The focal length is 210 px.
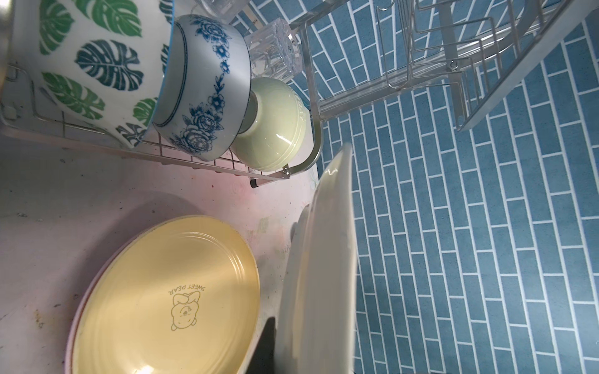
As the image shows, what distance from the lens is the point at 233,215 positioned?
355 mm

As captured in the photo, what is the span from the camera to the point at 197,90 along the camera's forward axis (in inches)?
6.05

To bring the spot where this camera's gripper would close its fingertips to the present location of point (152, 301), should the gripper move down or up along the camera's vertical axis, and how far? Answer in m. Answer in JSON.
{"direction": "down", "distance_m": 0.044}

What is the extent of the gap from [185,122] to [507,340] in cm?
88.6

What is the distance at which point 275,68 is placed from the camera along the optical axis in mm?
302

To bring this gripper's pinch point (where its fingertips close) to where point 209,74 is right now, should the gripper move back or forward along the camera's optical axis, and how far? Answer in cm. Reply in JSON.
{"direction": "forward", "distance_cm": 6.0}

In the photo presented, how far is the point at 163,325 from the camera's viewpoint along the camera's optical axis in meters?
0.226

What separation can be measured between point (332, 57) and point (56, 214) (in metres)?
0.647

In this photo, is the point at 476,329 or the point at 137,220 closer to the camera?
the point at 137,220

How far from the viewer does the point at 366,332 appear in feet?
2.460

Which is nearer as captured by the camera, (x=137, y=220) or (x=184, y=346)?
(x=137, y=220)

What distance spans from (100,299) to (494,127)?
87.3cm

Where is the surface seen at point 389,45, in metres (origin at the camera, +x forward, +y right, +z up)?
(0.570, 0.266, 0.403)

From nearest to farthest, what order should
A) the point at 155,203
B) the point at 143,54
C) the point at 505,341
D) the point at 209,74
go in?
the point at 143,54 < the point at 209,74 < the point at 155,203 < the point at 505,341

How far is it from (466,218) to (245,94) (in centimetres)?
71.3

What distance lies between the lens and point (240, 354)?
281 millimetres

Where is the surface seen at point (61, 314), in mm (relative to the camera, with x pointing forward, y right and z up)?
(169, -186, -83)

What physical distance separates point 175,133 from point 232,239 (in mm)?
155

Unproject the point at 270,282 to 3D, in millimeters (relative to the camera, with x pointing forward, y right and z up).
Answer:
(423, -41, -147)

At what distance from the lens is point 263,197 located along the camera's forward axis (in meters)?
0.440

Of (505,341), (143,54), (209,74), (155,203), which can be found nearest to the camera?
(143,54)

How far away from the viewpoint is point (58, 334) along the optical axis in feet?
0.544

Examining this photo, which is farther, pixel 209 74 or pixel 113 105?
pixel 209 74

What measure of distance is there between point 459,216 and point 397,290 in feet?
0.940

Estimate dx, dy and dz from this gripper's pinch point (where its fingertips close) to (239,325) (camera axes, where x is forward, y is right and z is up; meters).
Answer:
(0.203, -0.072, -0.109)

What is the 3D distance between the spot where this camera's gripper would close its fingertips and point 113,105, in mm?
141

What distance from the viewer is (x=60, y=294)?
17.0cm
